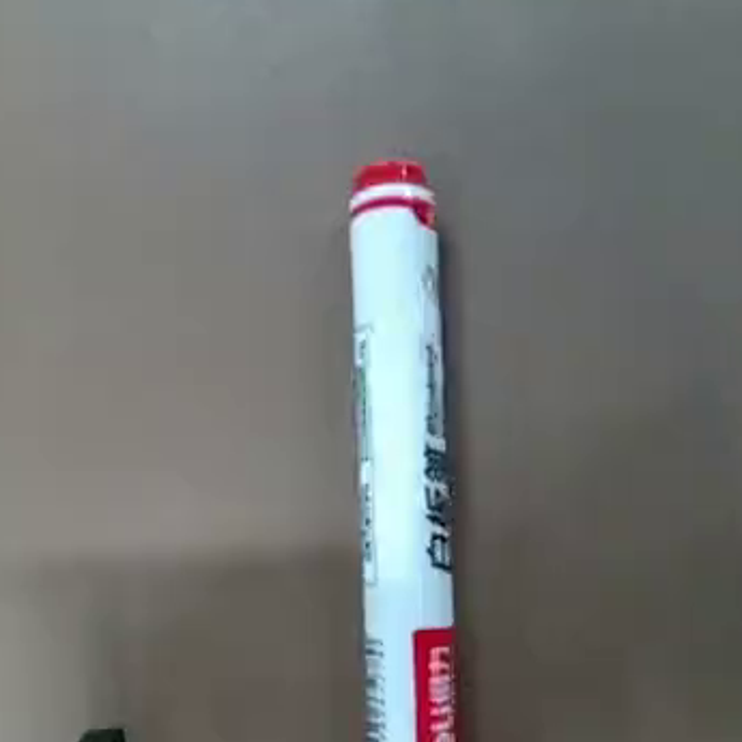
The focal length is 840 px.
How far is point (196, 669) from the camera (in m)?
0.151
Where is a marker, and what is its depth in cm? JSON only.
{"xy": [398, 353], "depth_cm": 14.1}
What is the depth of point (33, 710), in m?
0.156
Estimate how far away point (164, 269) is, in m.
0.163
